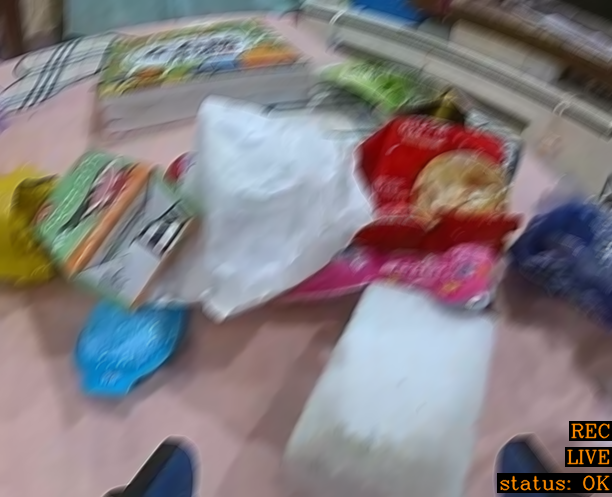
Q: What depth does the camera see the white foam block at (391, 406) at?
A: 11.6 cm.
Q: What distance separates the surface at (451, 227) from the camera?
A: 18.2 cm.
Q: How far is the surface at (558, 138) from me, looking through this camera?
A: 97.7 cm.
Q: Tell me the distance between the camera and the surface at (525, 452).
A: 9.2 cm.
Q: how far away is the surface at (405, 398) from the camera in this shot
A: 11.9 cm.
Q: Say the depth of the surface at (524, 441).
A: 9.8 cm.
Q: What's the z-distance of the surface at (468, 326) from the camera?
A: 14.7 cm.
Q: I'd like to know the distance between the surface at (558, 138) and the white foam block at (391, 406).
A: 109.1 cm.
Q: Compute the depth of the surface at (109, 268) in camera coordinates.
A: 15.1 cm.
